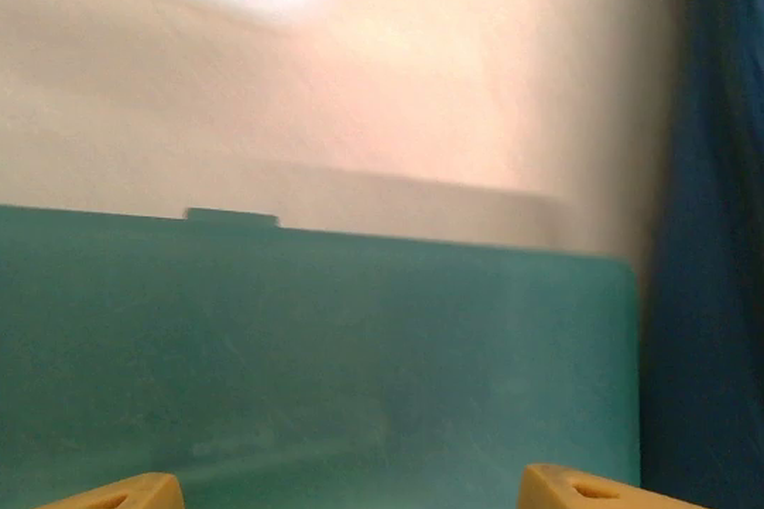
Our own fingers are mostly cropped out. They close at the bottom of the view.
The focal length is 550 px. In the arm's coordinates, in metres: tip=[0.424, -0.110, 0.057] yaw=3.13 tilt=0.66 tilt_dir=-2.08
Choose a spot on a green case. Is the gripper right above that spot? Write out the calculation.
Green case: at (261, 381)
Spot straight below the gripper: (297, 460)
Offset right in the picture ≈ -0.008 m
Offset up in the picture ≈ 0.018 m
Picture right, in the arm's axes = (cos(yaw), sin(yaw)) = (cos(3.13), sin(3.13)) = (-1.000, 0.012)
Picture up, in the arm's axes = (-sin(yaw), cos(yaw)) = (-0.012, -1.000)
Move = offset right × picture right + offset up × picture up = -0.008 × (-1.000, 0.012) + 0.018 × (-0.012, -1.000) = (0.008, -0.018) m
New position = tip + move = (0.424, -0.110) + (0.008, -0.018) = (0.432, -0.128) m
Length of the move = √(0.008² + (-0.018)²) = 0.01970 m
Lined up (within 0.02 m)? 0.01970 < 0.02, so yes
